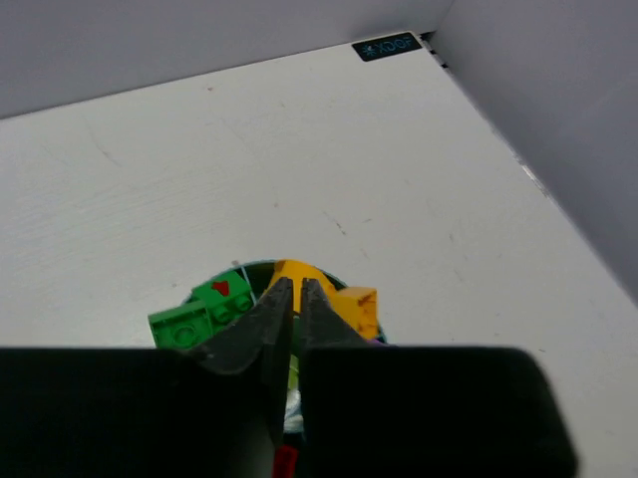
### how far away is the spot at pixel 563,30 from the camera in this shot
Measure in mm. Format: JSON
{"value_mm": 456}

### Looking at this photo, what's the depth of the spot at pixel 617,456? Measure in mm. Format: JSON
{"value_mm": 366}

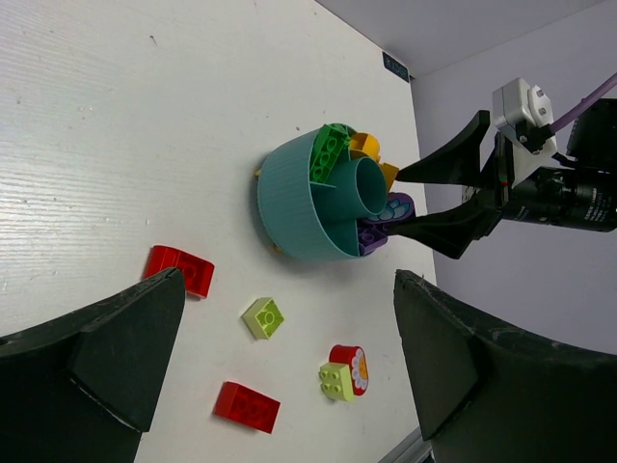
### how far away is the spot at pixel 17,355 from the camera in this shot
Measure in mm. Format: JSON
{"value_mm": 65}

### Looking at this photo, what's the depth of the spot at pixel 169,188? Measure in mm. Format: JSON
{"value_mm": 354}

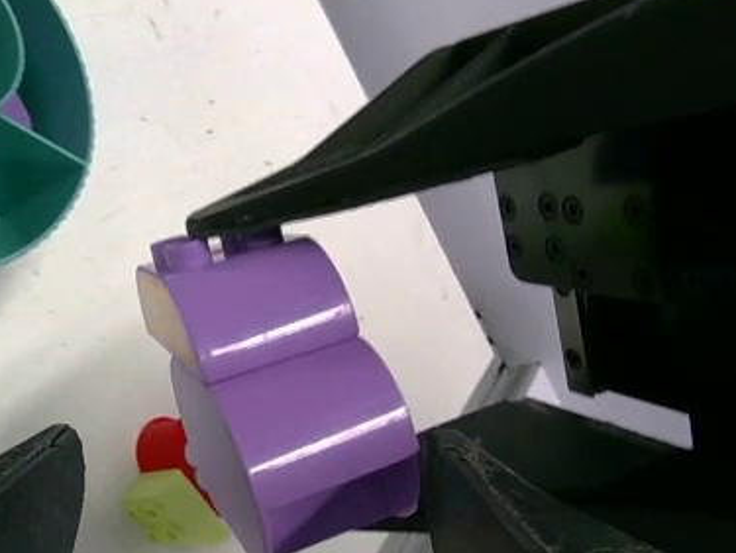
### how far away is the spot at pixel 289,371 from the camera in this shot
Measure in mm. Format: JSON
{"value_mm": 140}

### Looking at this photo, what's the depth of the spot at pixel 636,514? Measure in mm. Format: JSON
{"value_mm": 145}

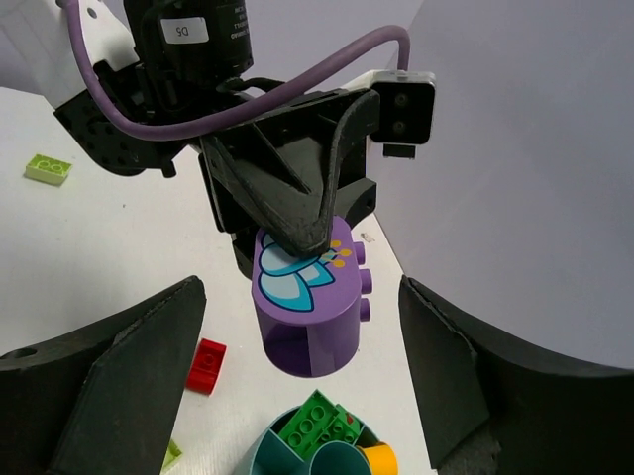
### how far away is the spot at pixel 70,240 from the camera in this shot
Measure in mm. Format: JSON
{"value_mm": 500}

### Looking at this photo, what's the depth of the spot at pixel 488,317? Measure in mm. Format: JSON
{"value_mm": 596}

